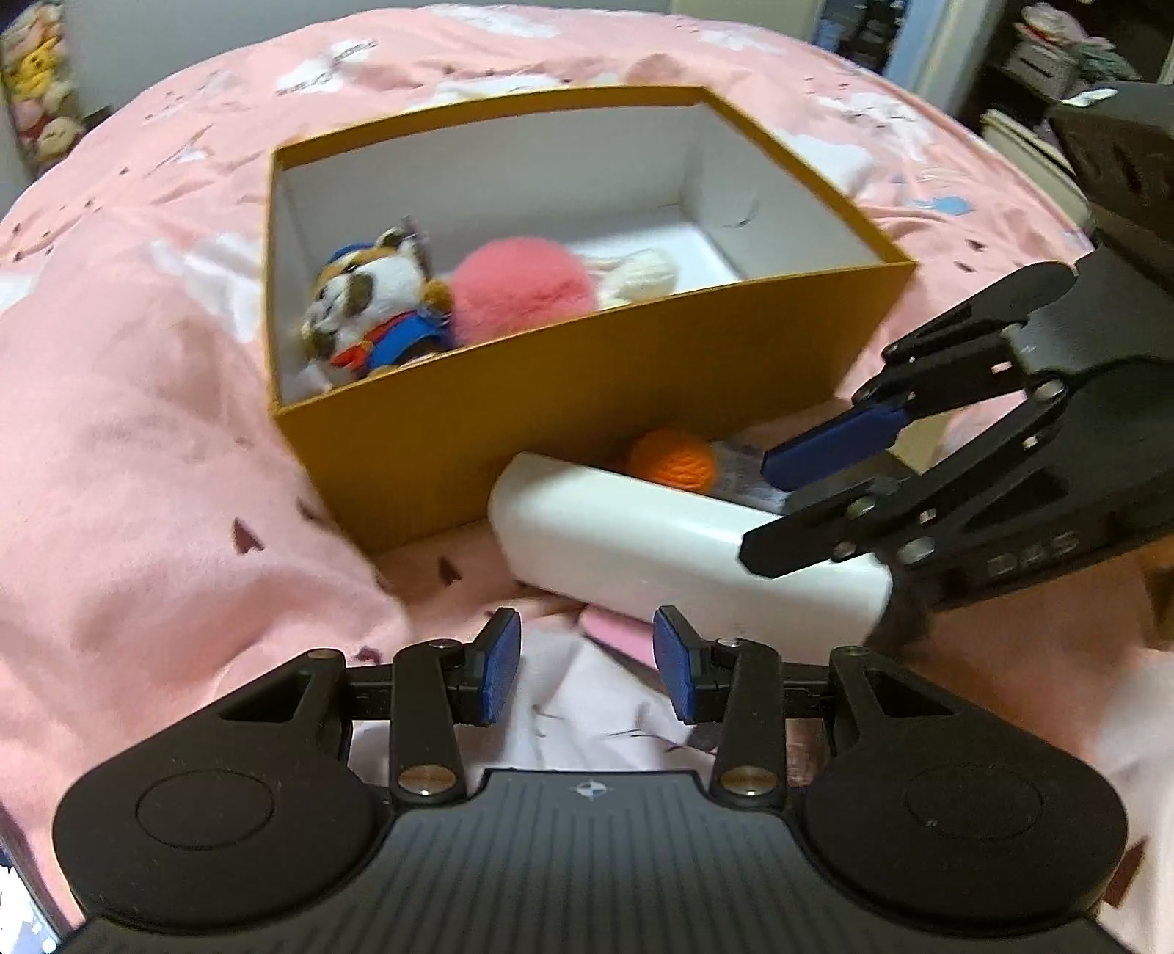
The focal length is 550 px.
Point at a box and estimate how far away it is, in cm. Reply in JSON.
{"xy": [789, 279], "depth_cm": 20.1}
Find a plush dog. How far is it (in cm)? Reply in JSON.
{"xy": [376, 312], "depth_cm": 21.0}
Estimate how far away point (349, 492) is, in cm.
19.8
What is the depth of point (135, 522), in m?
0.12
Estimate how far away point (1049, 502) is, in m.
0.09
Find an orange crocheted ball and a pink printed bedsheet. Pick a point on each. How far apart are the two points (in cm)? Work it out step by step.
Orange crocheted ball: at (670, 459), depth ≈ 24.4 cm
Pink printed bedsheet: at (173, 555), depth ≈ 12.8 cm
Difference in the image plane ≈ 16.4 cm
Depth difference = 24.4 - 12.8 = 11.6 cm
Straight-line distance = sqrt(difference in the image plane^2 + depth difference^2) = sqrt(16.4^2 + 11.6^2) = 20.1 cm
